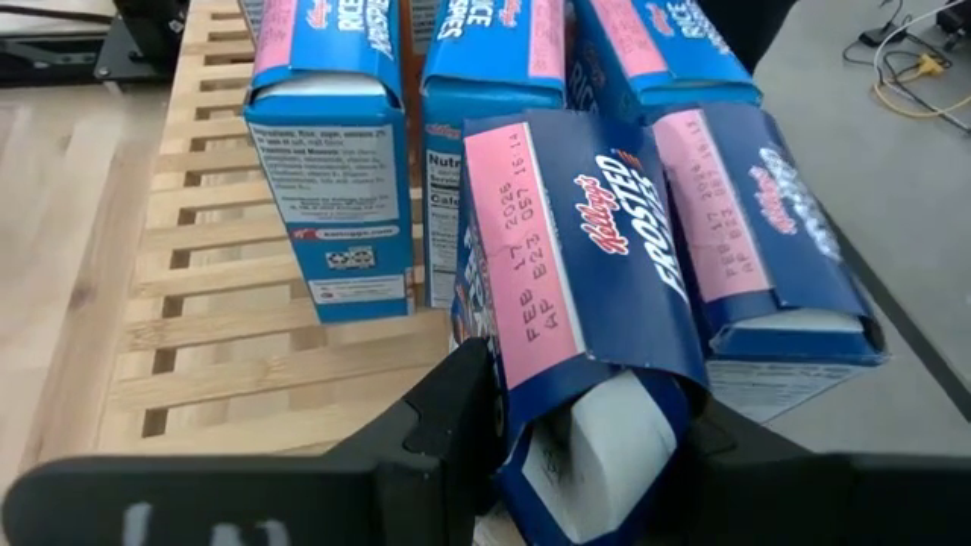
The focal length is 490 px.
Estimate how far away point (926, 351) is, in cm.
135.3
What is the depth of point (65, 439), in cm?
33.7
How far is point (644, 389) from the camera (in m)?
0.072
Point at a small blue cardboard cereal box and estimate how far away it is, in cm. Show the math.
Pixel: (325, 116)
Edge pixels: (261, 164), (405, 154)
Size in pixels = √((405 - 261)² + (164 - 154)²) = 144 px
Actual size ≈ 3.9 cm
Depth = focal length × actual size / size in pixels = 490 × 3.9 / 144 = 13.3 cm
